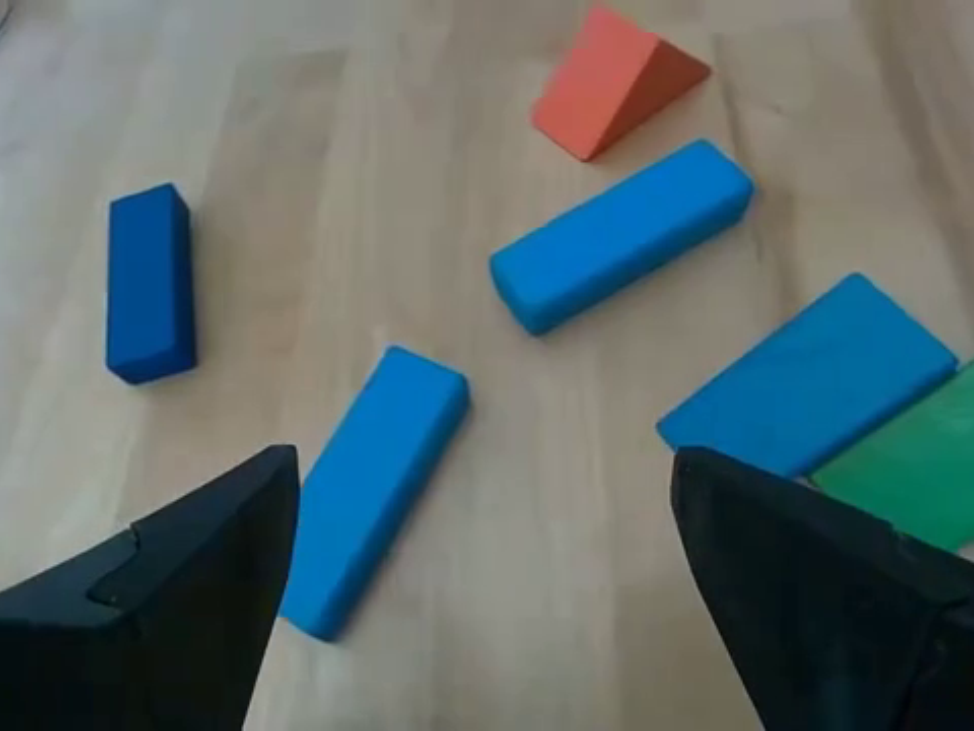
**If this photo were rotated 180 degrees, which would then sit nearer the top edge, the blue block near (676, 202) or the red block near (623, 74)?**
The blue block

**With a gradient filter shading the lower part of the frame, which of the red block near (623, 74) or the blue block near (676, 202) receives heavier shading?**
The blue block

